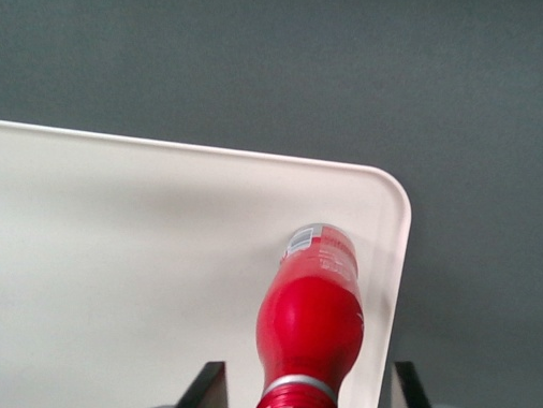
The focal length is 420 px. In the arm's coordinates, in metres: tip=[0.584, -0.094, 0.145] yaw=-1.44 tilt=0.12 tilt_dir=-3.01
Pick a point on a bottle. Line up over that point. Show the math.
Bottle: at (309, 328)
Going straight down, the gripper lands at: (304, 378)
Error right in the image ~ 0.002 m
Error up in the image ~ 0.019 m
Image right, in the arm's axes = (cos(yaw), sin(yaw)) = (cos(-1.44), sin(-1.44)) = (0.130, -0.991)
Image up, in the arm's axes = (-sin(yaw), cos(yaw)) = (0.991, 0.130)
Move = error right * image right + error up * image up = 0.002 * (0.130, -0.991) + 0.019 * (0.991, 0.130) = (0.019, 0.000) m
Goal = tip + move = (0.584, -0.094) + (0.019, 0.000) = (0.603, -0.094) m
Distance to move = sqrt(0.019**2 + 0.000**2) = 0.019 m
Already lined up (within 0.02 m)? 0.019 < 0.02, so yes
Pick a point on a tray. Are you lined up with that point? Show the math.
Tray: at (133, 251)
Going straight down, the gripper lands at: (304, 378)
Error right in the image ~ -0.131 m
Error up in the image ~ 0.009 m
Image right, in the arm's axes = (cos(yaw), sin(yaw)) = (cos(-1.44), sin(-1.44)) = (0.130, -0.991)
Image up, in the arm's axes = (-sin(yaw), cos(yaw)) = (0.991, 0.130)
Move = error right * image right + error up * image up = -0.131 * (0.130, -0.991) + 0.009 * (0.991, 0.130) = (-0.008, 0.131) m
Goal = tip + move = (0.584, -0.094) + (-0.008, 0.131) = (0.576, 0.037) m
Distance to move = sqrt((-0.008)**2 + 0.131**2) = 0.131 m
Lined up (within 0.02 m)? 0.131 >= 0.02, so no
